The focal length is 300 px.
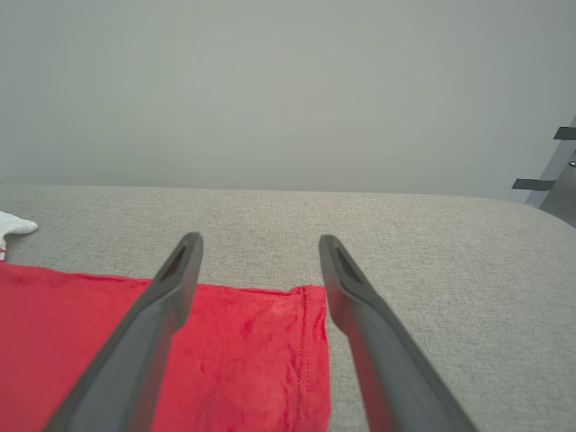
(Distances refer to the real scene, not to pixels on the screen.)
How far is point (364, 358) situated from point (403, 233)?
0.811ft

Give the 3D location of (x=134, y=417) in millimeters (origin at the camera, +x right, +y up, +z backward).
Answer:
(-30, -39, -53)

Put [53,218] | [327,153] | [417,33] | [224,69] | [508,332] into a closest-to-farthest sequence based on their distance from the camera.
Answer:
[508,332] → [53,218] → [417,33] → [224,69] → [327,153]

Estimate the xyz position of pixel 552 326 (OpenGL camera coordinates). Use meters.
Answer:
(0.187, -0.078, -0.225)

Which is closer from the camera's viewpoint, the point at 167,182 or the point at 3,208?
the point at 3,208

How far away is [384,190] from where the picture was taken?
0.568 m

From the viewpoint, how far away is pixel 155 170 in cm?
58.1

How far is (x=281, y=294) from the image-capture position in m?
0.220

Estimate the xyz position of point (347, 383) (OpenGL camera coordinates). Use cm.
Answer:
(3.5, -9.8, -17.8)

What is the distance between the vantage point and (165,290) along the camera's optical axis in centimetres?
7.6

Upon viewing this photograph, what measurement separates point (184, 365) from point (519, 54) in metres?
0.547

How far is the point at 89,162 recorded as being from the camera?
583 mm

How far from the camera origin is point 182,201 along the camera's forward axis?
1.107 ft

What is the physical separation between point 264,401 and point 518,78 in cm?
52.7

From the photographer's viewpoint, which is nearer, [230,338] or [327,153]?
[230,338]

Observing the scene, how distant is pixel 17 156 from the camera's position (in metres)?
0.595

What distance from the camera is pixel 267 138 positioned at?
521 mm

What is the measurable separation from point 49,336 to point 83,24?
0.485 m

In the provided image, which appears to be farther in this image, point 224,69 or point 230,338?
point 224,69

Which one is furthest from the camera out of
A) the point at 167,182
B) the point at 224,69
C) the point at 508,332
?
the point at 167,182

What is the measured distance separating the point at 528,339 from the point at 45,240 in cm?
40.4

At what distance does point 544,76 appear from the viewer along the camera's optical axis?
43.8cm

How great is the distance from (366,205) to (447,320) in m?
0.156
